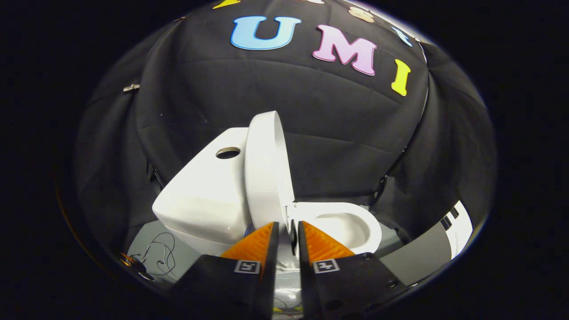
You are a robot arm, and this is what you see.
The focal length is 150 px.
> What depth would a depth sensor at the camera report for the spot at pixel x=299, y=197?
1.00 metres
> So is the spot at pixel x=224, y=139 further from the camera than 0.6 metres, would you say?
No
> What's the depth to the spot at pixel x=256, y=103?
0.58 metres
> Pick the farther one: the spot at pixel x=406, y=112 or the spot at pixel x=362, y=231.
The spot at pixel x=406, y=112
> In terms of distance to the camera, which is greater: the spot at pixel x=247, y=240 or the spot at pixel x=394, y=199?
The spot at pixel x=394, y=199
